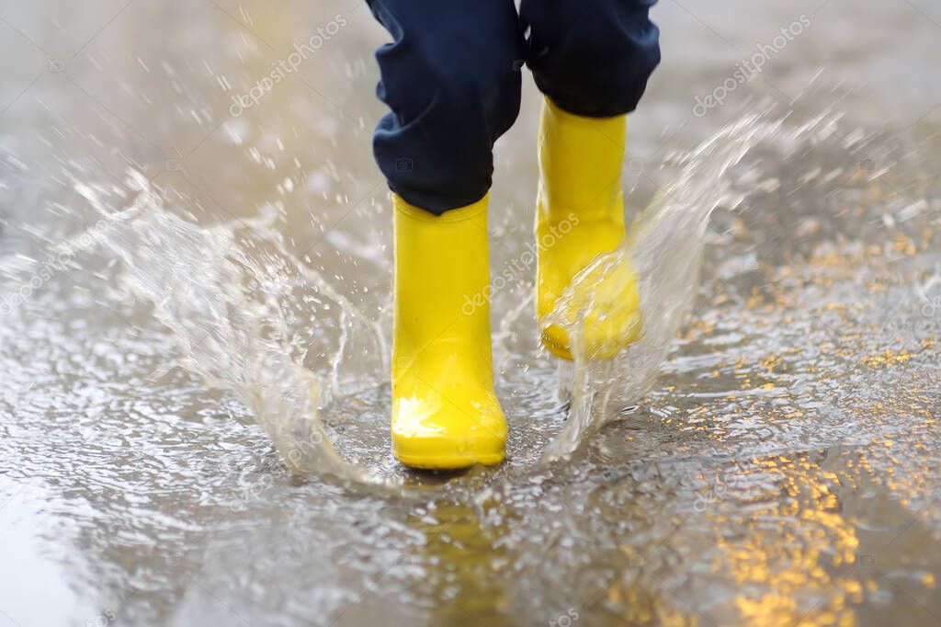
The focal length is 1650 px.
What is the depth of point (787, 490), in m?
1.207
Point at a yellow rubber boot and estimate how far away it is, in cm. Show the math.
Position in the image: (443, 341)
Opposite edges: (437, 217), (448, 467)
Size in the image = √((448 - 437)² + (467 - 217)²) = 250 px
Physical size ≈ 20.0 cm
Distance from the camera = focal length · physical size / size in the image = 1650 · 20.0 / 250 = 132.0 cm
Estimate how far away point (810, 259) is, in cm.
183.3
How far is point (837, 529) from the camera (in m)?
1.150
